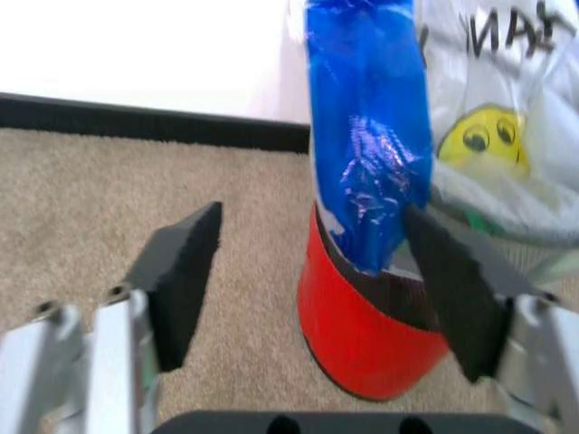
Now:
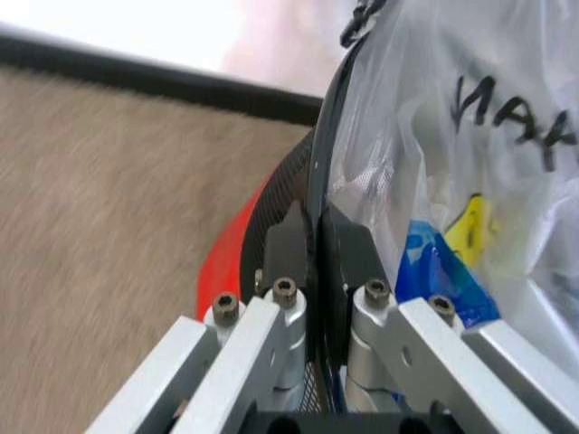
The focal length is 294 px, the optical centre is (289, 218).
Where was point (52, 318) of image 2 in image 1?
[112, 277]
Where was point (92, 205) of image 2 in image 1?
[146, 206]
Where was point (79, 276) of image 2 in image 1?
[134, 250]
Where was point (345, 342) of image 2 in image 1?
on the gripper
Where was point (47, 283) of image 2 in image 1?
[110, 254]
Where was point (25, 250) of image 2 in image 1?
[97, 234]
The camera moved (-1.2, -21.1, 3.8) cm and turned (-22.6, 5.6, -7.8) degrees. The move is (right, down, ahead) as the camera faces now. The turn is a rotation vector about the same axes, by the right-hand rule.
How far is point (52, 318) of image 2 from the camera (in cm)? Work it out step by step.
In image 1: (112, 277)
Lens distortion: small, but non-square pixels can throw off triangulation
Estimated depth ≈ 32.3 cm
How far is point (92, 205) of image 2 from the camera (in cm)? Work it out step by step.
In image 1: (146, 206)
Lens distortion: small
Corrected for the turn = (146, 206) rotated by (22.6, -5.6, 7.8) degrees = (100, 50)
Parallax in y = 50 - 205 = -155 px
Pixels from centre = 50 - 218 = -168 px
Depth = (focal length × move down - pixels from centre × move ahead) / parallax = (294 × (-21.1) - (-168) × 3.8) / (-155) = (-6203.4 - (-638.4)) / (-155) = -5565 / (-155) = 35.9 cm
